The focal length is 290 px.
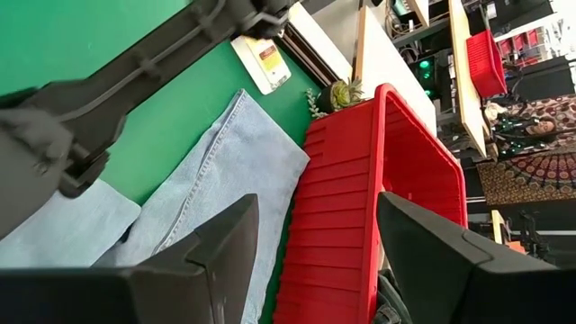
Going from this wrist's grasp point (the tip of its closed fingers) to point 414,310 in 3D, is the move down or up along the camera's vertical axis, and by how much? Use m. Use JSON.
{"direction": "down", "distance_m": 0.023}

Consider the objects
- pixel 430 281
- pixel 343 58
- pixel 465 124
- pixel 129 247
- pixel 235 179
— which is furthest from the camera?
pixel 465 124

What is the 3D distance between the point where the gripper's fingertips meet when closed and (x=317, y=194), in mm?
451

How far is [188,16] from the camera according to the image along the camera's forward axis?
254 millimetres

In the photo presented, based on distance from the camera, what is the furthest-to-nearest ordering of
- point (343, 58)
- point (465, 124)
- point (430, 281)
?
point (465, 124) → point (343, 58) → point (430, 281)

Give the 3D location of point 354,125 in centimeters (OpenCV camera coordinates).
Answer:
(12.6, -7.1, 55.4)

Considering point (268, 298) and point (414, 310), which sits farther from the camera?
point (268, 298)

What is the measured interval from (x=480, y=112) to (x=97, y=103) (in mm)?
3503

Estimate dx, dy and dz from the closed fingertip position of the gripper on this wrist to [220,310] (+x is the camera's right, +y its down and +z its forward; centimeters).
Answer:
(-2.6, 1.6, -4.2)

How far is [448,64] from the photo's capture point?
132.53 inches

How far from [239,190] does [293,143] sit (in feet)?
0.540

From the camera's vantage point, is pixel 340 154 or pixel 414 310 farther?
pixel 340 154

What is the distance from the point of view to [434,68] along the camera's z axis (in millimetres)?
3490

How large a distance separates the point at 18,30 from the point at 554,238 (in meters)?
4.750

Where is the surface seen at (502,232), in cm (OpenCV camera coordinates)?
(253.1, 82.0, 340.4)

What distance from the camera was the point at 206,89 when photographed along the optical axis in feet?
1.655

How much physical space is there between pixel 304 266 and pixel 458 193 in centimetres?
49.8

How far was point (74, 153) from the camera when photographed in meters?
0.228

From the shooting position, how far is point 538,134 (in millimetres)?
3182

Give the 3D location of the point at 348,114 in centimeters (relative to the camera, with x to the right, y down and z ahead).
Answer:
(12.2, -9.6, 58.2)

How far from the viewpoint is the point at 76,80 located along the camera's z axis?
228 mm

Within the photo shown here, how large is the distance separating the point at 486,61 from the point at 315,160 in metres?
3.007

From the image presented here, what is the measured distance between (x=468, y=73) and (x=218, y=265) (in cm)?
340.5

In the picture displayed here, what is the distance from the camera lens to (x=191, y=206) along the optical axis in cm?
42.2

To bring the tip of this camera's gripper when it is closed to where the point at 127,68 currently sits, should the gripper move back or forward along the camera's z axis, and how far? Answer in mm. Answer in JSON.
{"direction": "forward", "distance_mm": 133}

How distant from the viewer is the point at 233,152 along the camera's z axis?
0.506 meters
